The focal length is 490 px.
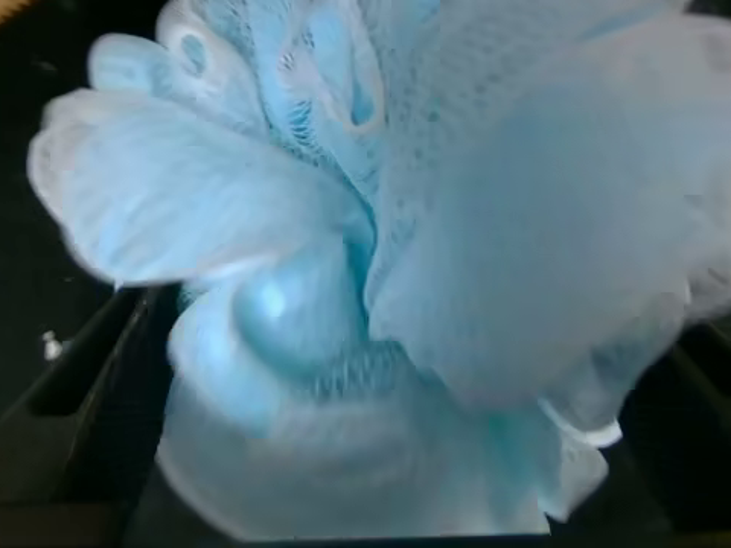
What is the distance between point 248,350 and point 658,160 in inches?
2.81

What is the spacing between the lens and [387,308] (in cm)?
8.9

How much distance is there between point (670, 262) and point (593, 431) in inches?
1.38

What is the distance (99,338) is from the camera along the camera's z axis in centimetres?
8.4

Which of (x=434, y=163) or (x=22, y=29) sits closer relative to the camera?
(x=434, y=163)

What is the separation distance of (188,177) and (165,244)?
1.3cm

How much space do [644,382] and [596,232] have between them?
1.30 inches

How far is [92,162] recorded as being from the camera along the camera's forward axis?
3.22 inches

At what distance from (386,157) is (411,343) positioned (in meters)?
0.033

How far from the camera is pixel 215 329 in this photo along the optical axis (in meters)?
0.085

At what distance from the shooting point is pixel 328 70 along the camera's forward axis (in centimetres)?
8.9

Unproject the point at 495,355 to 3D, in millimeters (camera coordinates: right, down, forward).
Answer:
(21, 13, 82)

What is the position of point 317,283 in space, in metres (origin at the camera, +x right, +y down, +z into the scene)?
(-0.009, 0.002, 0.089)

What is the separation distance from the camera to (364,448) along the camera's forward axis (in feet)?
0.284

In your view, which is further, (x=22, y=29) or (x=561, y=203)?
(x=22, y=29)

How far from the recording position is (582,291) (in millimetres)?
76

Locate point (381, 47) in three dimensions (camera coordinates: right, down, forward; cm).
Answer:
(0.3, -3.9, 8.6)

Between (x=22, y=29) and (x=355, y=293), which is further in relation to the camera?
(x=22, y=29)

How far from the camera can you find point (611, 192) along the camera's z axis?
0.074 metres

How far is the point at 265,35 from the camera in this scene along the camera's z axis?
0.091 meters
